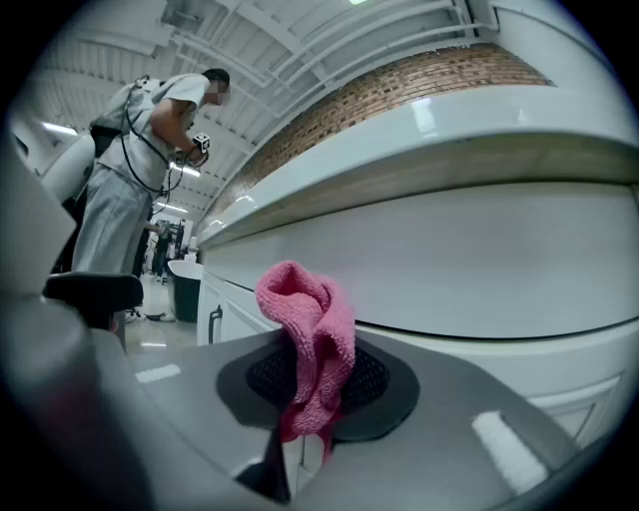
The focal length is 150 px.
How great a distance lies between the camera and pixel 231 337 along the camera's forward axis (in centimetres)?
23.0

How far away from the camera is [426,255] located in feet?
0.233

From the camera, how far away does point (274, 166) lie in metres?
1.433

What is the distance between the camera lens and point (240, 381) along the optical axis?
0.141 feet

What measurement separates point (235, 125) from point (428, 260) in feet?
9.563

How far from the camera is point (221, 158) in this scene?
7.501 ft

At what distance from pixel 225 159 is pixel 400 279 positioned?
3.457 meters

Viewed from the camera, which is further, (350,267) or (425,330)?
(350,267)

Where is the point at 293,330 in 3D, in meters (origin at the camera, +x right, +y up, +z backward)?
(-0.015, -0.042, -0.076)

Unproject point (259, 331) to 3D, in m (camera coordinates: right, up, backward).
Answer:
(-0.076, -0.097, -0.167)

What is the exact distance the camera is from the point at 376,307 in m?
0.084

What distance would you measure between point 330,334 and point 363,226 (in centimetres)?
7.0

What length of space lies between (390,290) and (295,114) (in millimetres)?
2345

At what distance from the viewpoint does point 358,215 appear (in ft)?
0.334

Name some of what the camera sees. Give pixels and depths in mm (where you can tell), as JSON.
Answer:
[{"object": "person standing", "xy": [150, 150]}, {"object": "pink cloth", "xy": [308, 317], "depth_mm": 83}]

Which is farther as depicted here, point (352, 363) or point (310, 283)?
point (310, 283)

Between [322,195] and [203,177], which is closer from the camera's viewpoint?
[322,195]

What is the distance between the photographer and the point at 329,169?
0.076m
